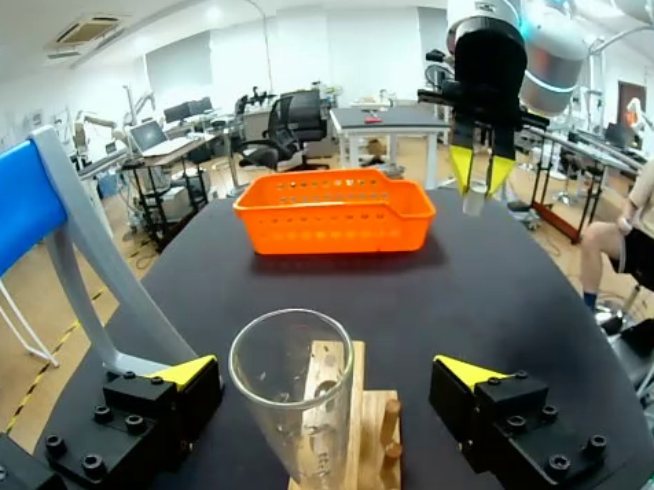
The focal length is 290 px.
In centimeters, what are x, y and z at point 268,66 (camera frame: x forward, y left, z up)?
(445.0, 103.0, 321.1)

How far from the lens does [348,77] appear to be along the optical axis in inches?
172.24

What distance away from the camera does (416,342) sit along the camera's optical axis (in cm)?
28.8

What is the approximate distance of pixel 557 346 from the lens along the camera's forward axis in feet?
0.808

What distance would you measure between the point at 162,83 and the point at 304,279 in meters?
6.270

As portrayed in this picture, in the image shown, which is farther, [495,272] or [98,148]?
[98,148]

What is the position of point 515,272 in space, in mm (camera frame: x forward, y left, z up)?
(369, -282, -39)

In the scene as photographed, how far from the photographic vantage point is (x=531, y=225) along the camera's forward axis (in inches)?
74.67

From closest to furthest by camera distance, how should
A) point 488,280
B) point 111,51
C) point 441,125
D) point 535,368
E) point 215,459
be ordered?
point 215,459 → point 535,368 → point 488,280 → point 441,125 → point 111,51

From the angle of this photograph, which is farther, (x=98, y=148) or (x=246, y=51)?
(x=246, y=51)

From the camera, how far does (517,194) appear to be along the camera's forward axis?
2.558m

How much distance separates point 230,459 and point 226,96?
5737mm

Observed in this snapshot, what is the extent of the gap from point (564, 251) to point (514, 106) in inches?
82.97

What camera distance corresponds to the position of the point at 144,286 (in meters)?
0.402

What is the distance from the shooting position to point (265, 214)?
40.2 cm

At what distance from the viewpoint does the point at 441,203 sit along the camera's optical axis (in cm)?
57.8

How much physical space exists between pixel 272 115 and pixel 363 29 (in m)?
3.304

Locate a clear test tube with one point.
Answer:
[298,424]
